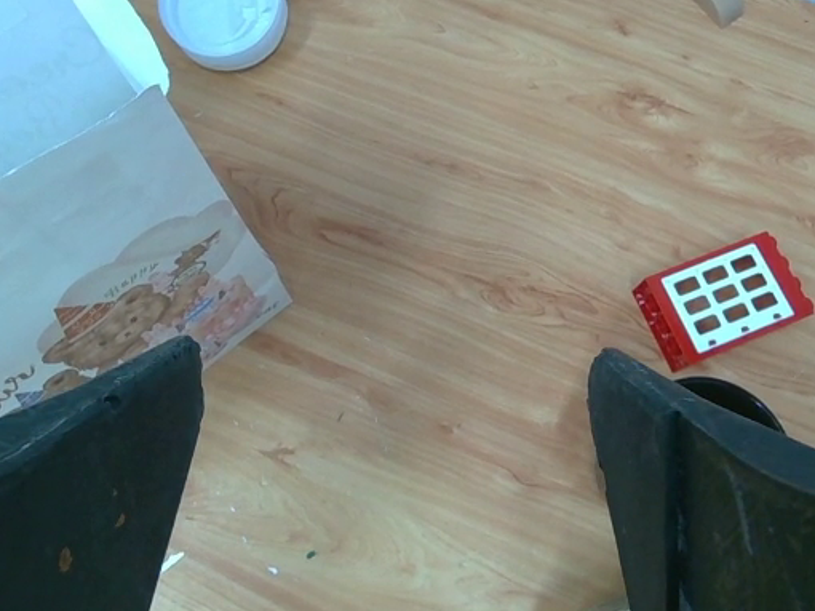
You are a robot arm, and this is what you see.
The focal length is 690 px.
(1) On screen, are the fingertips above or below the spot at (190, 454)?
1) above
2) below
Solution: 1)
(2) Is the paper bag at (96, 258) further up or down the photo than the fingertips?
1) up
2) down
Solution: 1)
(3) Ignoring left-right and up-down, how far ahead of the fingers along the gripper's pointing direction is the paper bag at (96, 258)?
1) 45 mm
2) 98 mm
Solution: 2)
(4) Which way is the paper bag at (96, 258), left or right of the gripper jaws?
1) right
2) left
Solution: 2)
